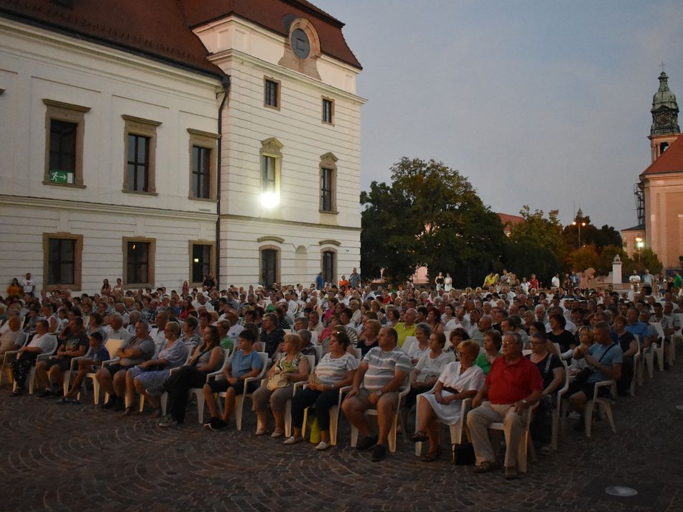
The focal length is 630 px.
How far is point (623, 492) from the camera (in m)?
5.410
